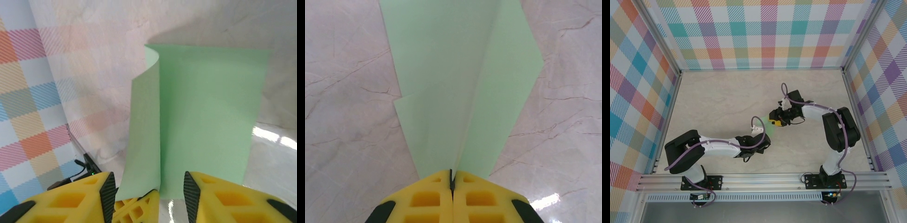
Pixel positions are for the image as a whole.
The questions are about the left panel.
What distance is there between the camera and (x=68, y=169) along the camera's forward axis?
77.9 centimetres

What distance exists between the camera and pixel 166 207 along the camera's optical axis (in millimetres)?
234

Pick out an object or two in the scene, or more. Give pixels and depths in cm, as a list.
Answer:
- paper plane (208,111): 12.7 cm

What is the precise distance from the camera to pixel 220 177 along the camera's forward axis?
140mm

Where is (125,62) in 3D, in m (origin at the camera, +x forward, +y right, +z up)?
(0.195, -0.022, 0.053)

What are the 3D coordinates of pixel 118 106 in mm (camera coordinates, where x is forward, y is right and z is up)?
(247, -37, 8)

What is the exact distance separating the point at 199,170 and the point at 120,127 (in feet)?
0.469

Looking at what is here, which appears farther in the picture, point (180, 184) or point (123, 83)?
point (123, 83)

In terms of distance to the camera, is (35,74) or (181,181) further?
(35,74)

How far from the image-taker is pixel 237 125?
0.113 meters

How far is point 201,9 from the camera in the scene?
0.106 meters

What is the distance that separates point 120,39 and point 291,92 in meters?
0.155

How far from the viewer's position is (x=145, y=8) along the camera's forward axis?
143 millimetres

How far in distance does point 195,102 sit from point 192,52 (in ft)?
0.117

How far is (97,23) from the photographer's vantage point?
217mm

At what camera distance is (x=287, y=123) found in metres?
0.090

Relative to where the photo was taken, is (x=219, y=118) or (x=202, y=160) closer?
(x=219, y=118)

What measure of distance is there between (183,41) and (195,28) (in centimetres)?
1.3
